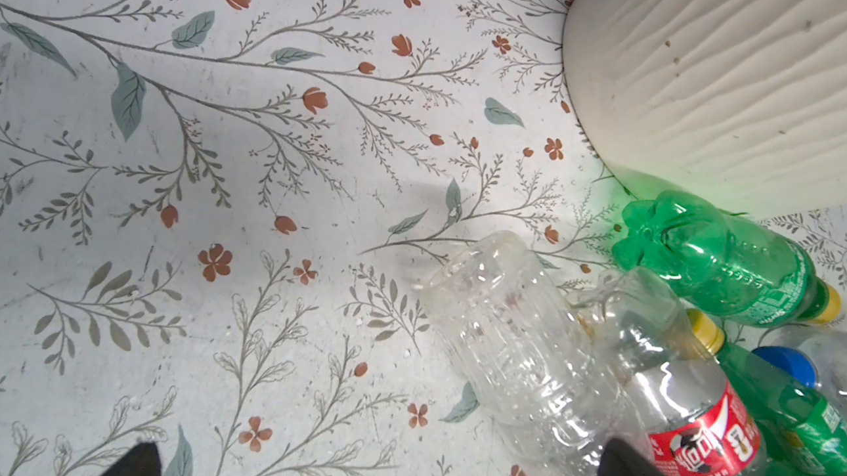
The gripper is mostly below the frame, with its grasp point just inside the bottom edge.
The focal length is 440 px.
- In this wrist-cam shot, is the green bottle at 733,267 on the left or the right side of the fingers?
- The lateral correction needed for the green bottle at 733,267 is to the right.
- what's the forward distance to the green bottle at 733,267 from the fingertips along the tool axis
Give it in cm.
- To be level with the green bottle at 733,267, the gripper must still advance 15.8 centimetres.
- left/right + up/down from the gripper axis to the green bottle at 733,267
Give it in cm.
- Aligning the claw with the green bottle at 733,267 in gripper coordinates takes 21.4 centimetres to the right and 5.6 centimetres down.
